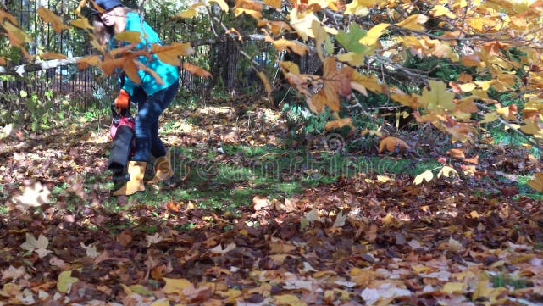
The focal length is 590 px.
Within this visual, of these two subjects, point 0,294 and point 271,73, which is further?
point 271,73

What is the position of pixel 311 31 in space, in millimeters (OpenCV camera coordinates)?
(143, -434, 2121)

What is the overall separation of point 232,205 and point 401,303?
2.72 m

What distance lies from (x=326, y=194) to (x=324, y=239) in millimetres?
1714

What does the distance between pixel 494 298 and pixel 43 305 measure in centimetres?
163

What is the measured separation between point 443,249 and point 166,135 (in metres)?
5.03

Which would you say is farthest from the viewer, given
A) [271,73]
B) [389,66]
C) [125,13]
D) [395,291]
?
[271,73]

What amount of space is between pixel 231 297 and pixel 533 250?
168cm

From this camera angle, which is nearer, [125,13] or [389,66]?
[389,66]

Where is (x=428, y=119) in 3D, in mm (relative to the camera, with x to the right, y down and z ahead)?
(549, -116, 2068)

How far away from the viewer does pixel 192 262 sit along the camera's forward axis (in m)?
2.91

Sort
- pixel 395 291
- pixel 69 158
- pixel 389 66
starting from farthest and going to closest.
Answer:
pixel 69 158 → pixel 389 66 → pixel 395 291

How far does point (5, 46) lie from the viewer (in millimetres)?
8040

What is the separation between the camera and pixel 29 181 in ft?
17.9

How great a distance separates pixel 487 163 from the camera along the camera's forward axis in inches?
259

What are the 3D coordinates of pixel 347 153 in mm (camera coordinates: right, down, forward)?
(876, 0, 6787)

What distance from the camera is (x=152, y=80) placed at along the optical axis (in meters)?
4.64

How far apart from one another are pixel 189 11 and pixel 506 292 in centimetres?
157

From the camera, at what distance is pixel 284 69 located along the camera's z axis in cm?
207

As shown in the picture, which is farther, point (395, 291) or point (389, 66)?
point (389, 66)

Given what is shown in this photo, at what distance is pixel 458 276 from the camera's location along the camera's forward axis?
244 centimetres

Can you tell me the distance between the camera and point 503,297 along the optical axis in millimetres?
2099

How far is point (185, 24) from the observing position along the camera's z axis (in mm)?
9589
